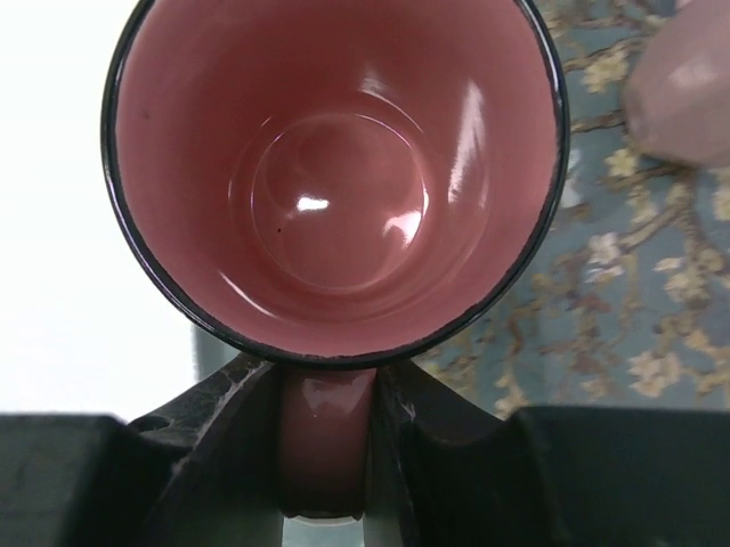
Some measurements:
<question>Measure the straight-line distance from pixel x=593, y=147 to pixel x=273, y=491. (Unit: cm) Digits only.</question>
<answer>24.2</answer>
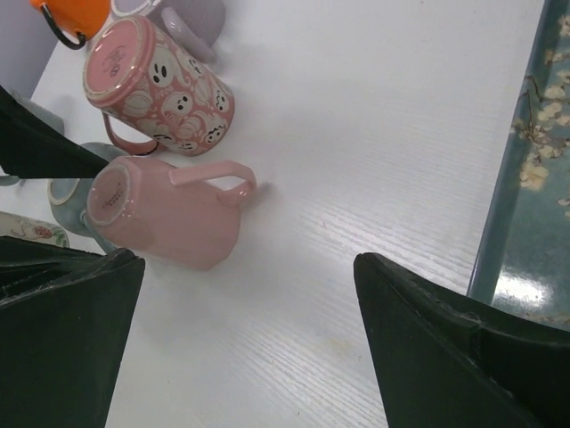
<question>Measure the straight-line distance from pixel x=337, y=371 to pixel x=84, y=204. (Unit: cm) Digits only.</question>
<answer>25.8</answer>
